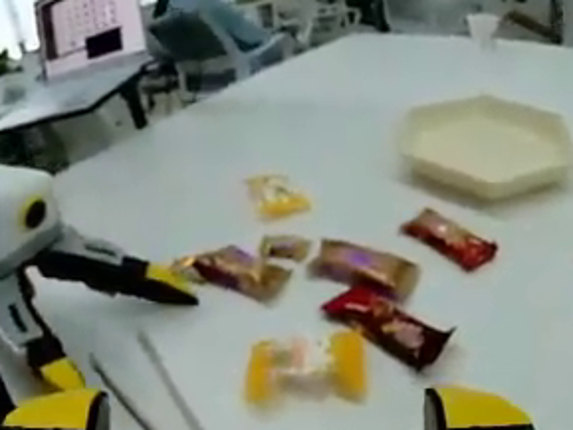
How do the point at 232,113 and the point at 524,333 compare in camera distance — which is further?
the point at 232,113

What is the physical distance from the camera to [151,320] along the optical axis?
12.77 inches

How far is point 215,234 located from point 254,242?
0.154 ft

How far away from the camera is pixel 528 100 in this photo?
0.565 meters

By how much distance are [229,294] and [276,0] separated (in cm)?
337.7

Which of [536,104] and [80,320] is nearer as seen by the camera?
[80,320]

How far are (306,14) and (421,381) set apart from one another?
3.255 metres

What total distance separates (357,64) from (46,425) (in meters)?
0.918

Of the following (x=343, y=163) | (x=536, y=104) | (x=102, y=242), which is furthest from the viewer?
(x=536, y=104)

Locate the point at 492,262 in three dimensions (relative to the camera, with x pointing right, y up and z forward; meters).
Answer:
(0.166, -0.039, 0.308)

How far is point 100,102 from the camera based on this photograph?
2.220 ft

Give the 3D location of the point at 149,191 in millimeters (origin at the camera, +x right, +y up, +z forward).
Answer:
(-178, 30, 527)

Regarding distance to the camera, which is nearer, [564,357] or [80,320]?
[564,357]

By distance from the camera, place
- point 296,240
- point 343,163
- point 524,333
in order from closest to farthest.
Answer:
point 524,333
point 296,240
point 343,163

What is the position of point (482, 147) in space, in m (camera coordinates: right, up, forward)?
(0.229, 0.076, 0.447)

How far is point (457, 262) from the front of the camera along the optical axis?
317mm

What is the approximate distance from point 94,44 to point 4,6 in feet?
12.944

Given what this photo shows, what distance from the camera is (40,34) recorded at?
0.869 metres

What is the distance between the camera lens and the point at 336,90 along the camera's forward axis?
738 mm

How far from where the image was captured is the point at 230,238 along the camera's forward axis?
0.403 m

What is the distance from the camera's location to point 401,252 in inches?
13.42

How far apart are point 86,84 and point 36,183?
64.8 cm

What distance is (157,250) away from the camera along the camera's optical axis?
0.409 meters
